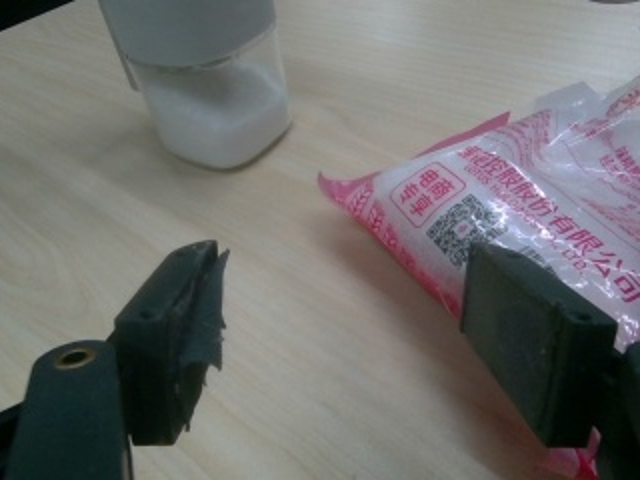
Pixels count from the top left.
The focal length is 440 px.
Which of these two is further from the camera: the spot at pixel [211, 407], the spot at pixel [183, 43]?
A: the spot at pixel [211, 407]
B: the spot at pixel [183, 43]
B: the spot at pixel [183, 43]
So how far away from us is the spot at pixel [395, 313] in this picture?
A: 28.1 centimeters
B: 8.0 centimeters
C: 12.2 centimeters
D: 18.5 centimeters
D: 18.5 centimeters
Does the spot at pixel [441, 99] appear deeper in the image than the spot at pixel [193, 109]?
A: Yes
B: No
A: Yes
Check whether the distance from the camera to the spot at pixel [385, 173] is below 27 centimeters.
A: No
B: Yes
B: Yes
How far does the spot at pixel [351, 371] lie from the point of view of this shot?
A: 4.3 centimeters
B: 33.6 centimeters
C: 8.6 centimeters
D: 17.0 centimeters
D: 17.0 centimeters
How far from the spot at pixel [351, 371] is the spot at pixel [193, 109]?
A: 9.8 centimeters
B: 15.9 centimeters
B: 15.9 centimeters
